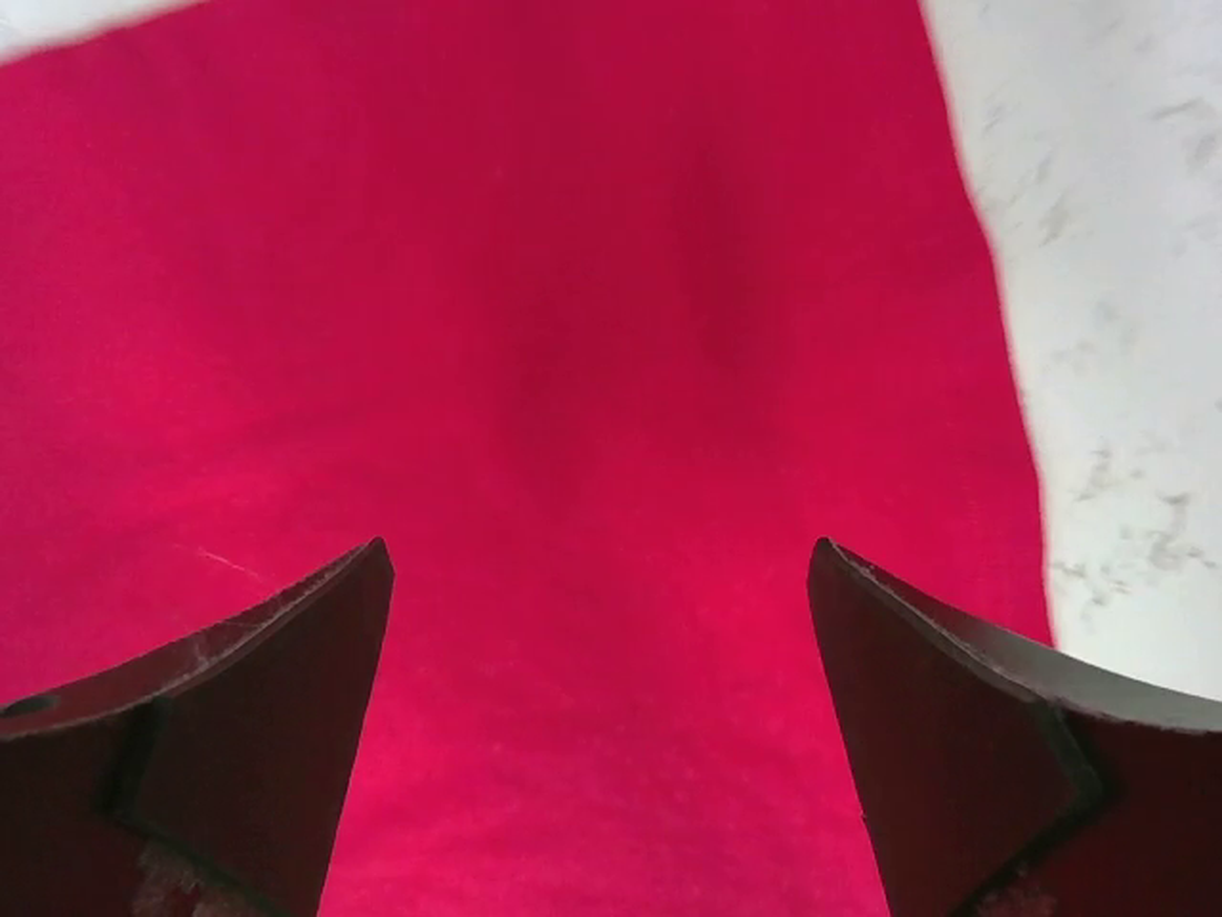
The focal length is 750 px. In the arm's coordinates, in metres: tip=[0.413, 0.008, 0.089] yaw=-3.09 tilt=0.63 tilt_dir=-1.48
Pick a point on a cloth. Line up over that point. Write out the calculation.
Cloth: pixel (573, 344)
Where the gripper would land: (605, 467)
Error right in the picture ≈ -0.009 m
Error up in the picture ≈ 0.037 m
Picture right, in the arm's axes = (cos(yaw), sin(yaw)) = (cos(-3.09), sin(-3.09)) = (-0.999, -0.052)
Picture up, in the arm's axes = (-sin(yaw), cos(yaw)) = (0.052, -0.999)
Move = error right * picture right + error up * picture up = -0.009 * (-0.999, -0.052) + 0.037 * (0.052, -0.999) = (0.011, -0.036) m
Goal = tip + move = (0.413, 0.008) + (0.011, -0.036) = (0.424, -0.028) m
Distance to move = sqrt(0.011^2 + (-0.036)^2) = 0.038 m
Lined up before the move (within 0.02 m)? 0.038 >= 0.02, so no
